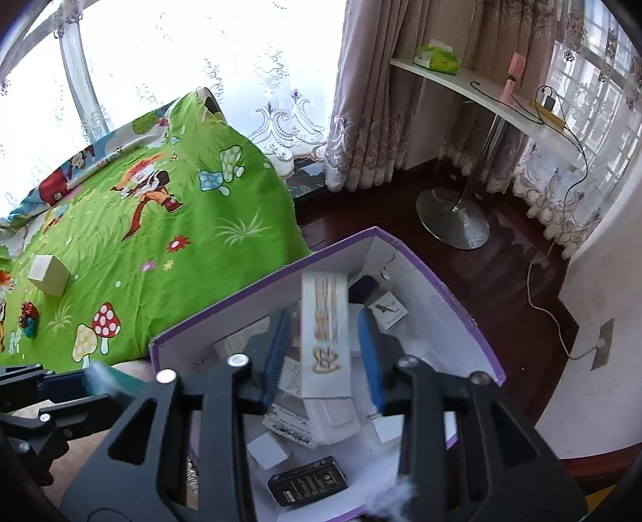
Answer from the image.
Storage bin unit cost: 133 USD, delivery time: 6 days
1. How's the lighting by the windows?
Very bright, overexposed
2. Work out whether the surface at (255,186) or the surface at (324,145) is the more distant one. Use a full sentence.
Out of the surface at (255,186) and the surface at (324,145), the one further from the camera is the surface at (324,145).
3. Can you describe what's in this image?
A gripper is over a white bin with a purple rim holding small boxes, next to a bed with a green cartoon-print cover and curtained windows.
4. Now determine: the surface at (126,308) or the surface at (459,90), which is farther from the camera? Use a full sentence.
Ranking the surface at (126,308) and the surface at (459,90) by depth, the farther comes out as the surface at (459,90).
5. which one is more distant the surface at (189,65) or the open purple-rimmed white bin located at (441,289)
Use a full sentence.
Looking at the surface at (189,65) and the open purple-rimmed white bin located at (441,289), the one further back is the surface at (189,65).
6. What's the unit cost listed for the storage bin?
The listed unit cost is 133 USD.
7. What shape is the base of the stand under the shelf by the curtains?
The base is round, like a disc.
